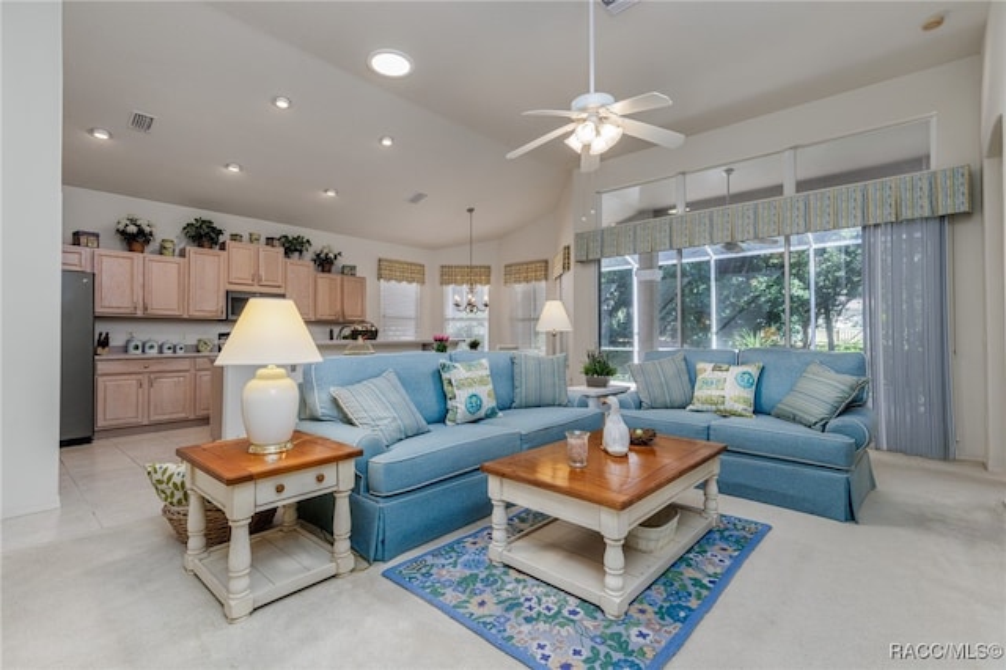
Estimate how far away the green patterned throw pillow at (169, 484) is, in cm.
235.2
